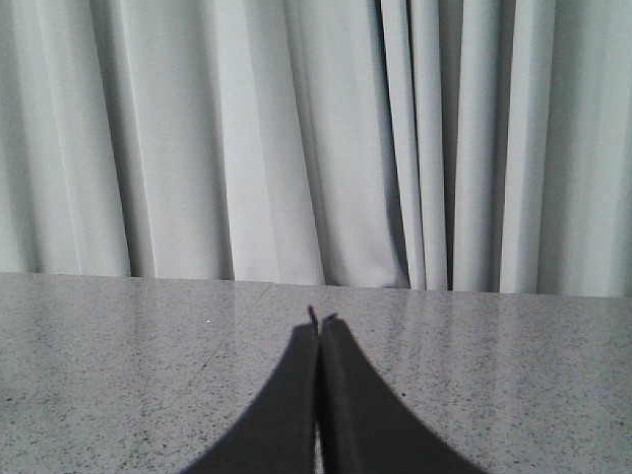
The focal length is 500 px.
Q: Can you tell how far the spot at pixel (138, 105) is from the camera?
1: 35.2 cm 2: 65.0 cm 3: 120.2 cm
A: 2
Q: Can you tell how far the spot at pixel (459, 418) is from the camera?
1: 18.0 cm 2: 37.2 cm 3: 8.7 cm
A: 2
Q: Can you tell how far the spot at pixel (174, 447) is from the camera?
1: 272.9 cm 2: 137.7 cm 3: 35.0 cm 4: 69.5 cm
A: 3
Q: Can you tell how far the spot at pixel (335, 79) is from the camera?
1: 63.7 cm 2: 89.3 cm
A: 1
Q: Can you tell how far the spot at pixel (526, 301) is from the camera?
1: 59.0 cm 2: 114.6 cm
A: 1
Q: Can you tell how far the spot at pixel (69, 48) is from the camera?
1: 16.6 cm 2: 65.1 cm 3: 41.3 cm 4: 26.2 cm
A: 2
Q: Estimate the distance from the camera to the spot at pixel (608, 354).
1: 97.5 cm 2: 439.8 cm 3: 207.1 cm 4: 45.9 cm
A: 4
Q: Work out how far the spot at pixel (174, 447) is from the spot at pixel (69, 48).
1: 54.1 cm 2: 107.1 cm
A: 1
